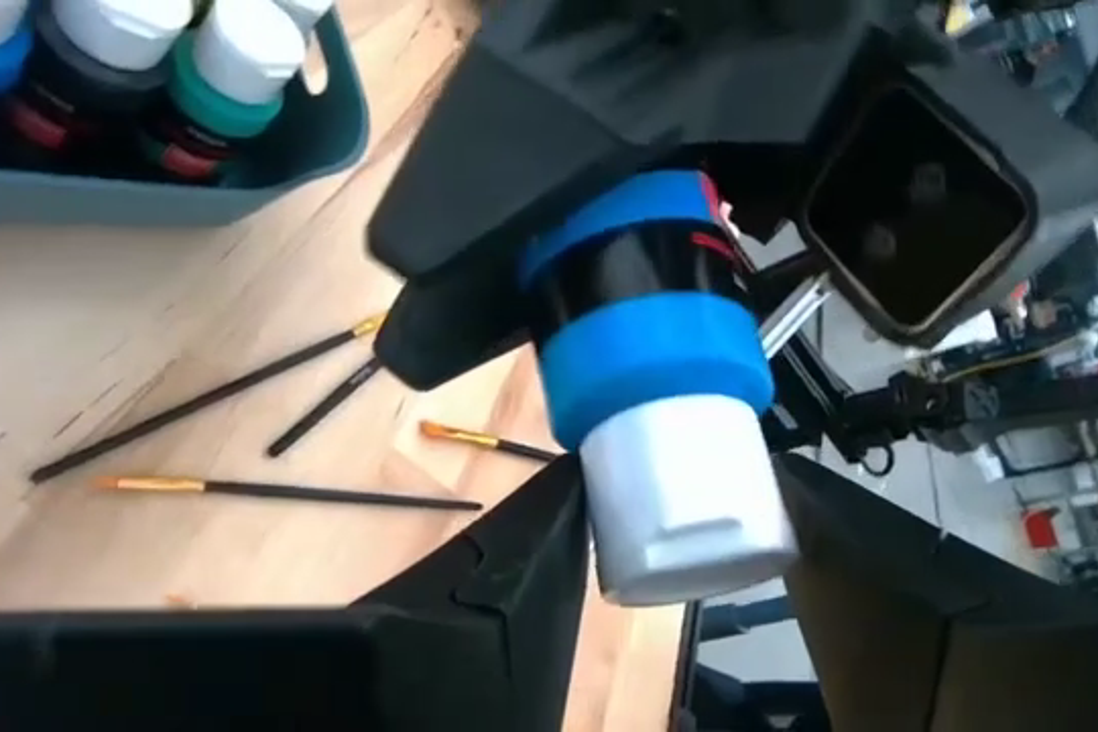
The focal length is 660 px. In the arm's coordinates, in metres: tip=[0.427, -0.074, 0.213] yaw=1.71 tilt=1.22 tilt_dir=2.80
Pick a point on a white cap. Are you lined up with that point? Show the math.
White cap: pixel (686, 495)
Spot straight below the gripper: (153, 665)
Error right in the picture ≈ -0.016 m (measured parallel to the ground, though from here the point appears right of the landing spot)
Error up in the picture ≈ -0.011 m (measured parallel to the ground, though from here the point appears above the landing spot)
Picture right, in the arm's axes = (cos(yaw), sin(yaw)) = (cos(1.71), sin(1.71)) = (-0.139, 0.990)
Picture up, in the arm's axes = (-sin(yaw), cos(yaw)) = (-0.990, -0.139)
Move = error right * picture right + error up * picture up = -0.016 * (-0.139, 0.990) + (-0.011) * (-0.990, -0.139) = (0.013, -0.014) m
Goal = tip + move = (0.427, -0.074) + (0.013, -0.014) = (0.440, -0.088) m
Length of the move = sqrt(0.013^2 + (-0.014)^2) = 0.019 m
Lined up (within 0.02 m)? 0.019 < 0.02, so yes
